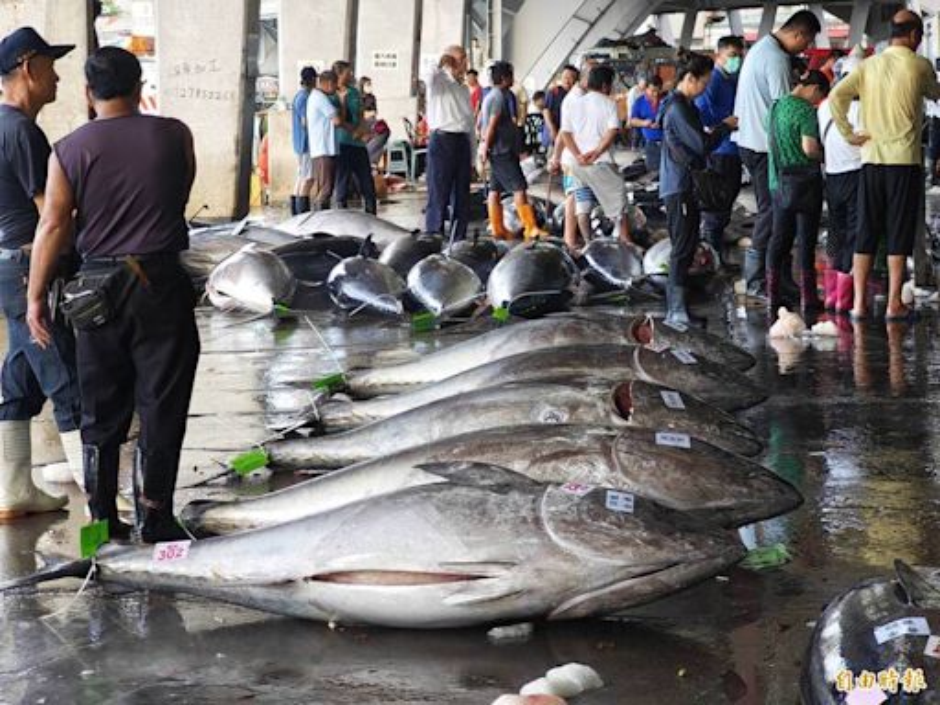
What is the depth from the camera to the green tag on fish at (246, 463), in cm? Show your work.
Opposite edges: (229, 469), (268, 455)
True size parallel to the image plane ≈ 18.8 cm
Size in pixels = √((268 - 229)² + (469 - 455)²) = 41 px
Focal length ≈ 1700 px
Distance from the camera = focal length × true size / size in pixels = 1700 × 18.8 / 41 = 779.5 cm
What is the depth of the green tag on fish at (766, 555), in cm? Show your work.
Opposite edges: (741, 563), (791, 554)
True size parallel to the image plane ≈ 17.9 cm
Size in pixels = √((791 - 741)² + (563 - 554)²) = 51 px
Distance from the camera = focal length × true size / size in pixels = 1700 × 17.9 / 51 = 596.7 cm
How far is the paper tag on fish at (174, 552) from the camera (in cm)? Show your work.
Opposite edges: (152, 553), (190, 549)
True size parallel to the image plane ≈ 12.8 cm
Size in pixels = √((190 - 152)² + (553 - 549)²) = 38 px
Distance from the camera = focal length × true size / size in pixels = 1700 × 12.8 / 38 = 572.6 cm
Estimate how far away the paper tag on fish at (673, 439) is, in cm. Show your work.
Opposite edges: (655, 437), (691, 442)
True size parallel to the image plane ≈ 12.4 cm
Size in pixels = √((691 - 655)² + (442 - 437)²) = 36 px
Distance from the camera = focal length × true size / size in pixels = 1700 × 12.4 / 36 = 585.6 cm
